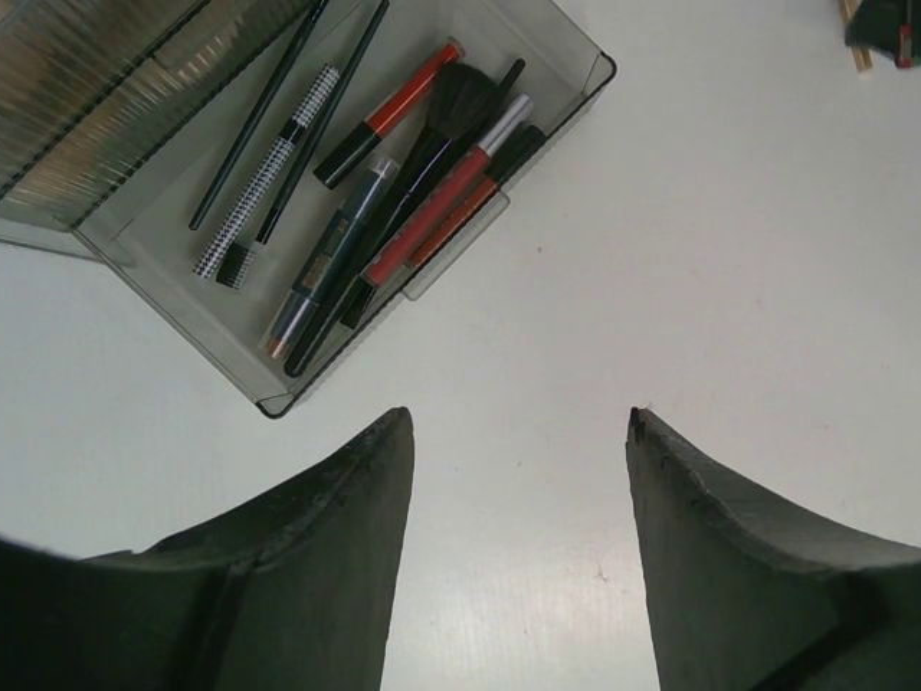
How far ahead, along the approach direction, is the pulled-out grey drawer seen at (x=600, y=65) from the gripper fingers?
A. 5.9 inches
B. 18.7 inches
C. 3.3 inches
D. 10.5 inches
D

Is the gripper currently to the right of the pulled-out grey drawer seen at (x=600, y=65), so that it must move left?
A. Yes
B. No
B

